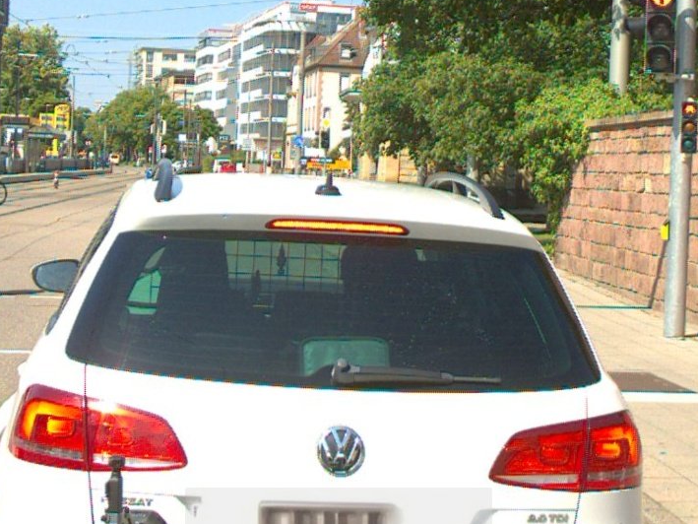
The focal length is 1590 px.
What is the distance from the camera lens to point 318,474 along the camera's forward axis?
367cm

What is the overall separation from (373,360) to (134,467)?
599 mm

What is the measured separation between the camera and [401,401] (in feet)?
12.2

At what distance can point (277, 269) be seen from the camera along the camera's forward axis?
3804 millimetres

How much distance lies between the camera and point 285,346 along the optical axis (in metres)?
3.62

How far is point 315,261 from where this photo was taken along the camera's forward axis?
390 cm

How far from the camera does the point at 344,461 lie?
11.9ft

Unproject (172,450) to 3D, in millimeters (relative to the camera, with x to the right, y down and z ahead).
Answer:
(-409, 413, 3691)

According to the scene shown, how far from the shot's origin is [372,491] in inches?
143

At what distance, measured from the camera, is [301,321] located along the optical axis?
3822 mm

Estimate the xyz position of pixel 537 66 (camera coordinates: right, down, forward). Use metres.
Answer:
(4.85, -4.81, 41.10)

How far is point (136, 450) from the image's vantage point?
12.3 ft

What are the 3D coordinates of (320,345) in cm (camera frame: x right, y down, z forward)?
(-7, 19, 382)

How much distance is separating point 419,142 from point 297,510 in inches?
1938

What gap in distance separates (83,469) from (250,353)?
1.55 ft
